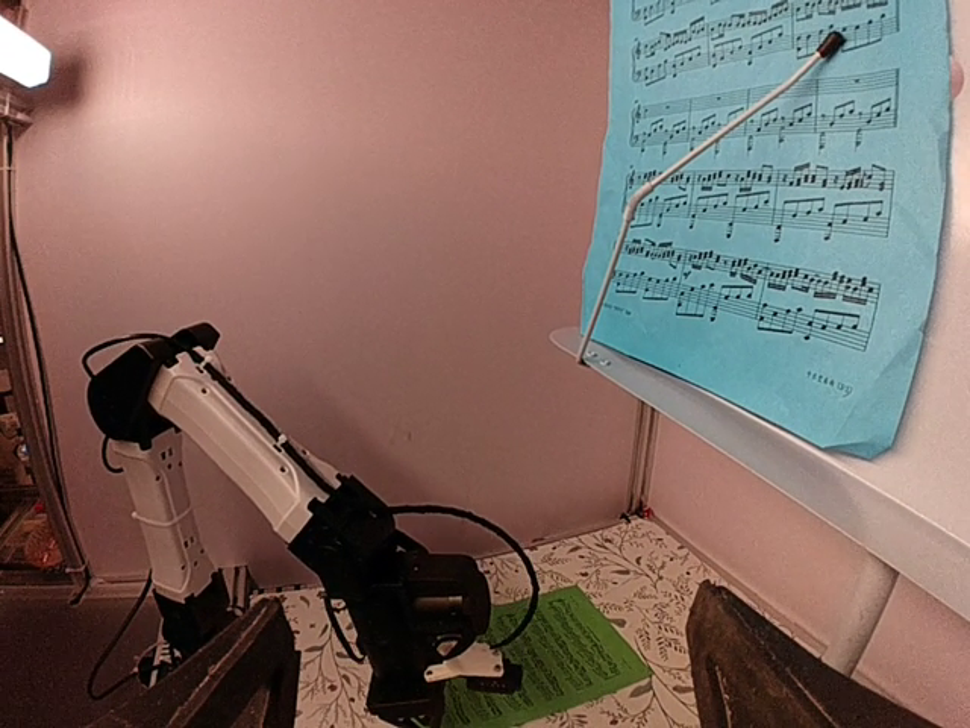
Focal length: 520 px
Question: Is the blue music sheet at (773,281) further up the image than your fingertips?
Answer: Yes

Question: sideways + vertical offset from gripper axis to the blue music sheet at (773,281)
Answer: Right 11.4 centimetres, then up 3.8 centimetres

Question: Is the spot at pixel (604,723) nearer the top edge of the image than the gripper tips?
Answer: No

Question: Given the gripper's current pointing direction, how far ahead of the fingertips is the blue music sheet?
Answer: 11.8 centimetres

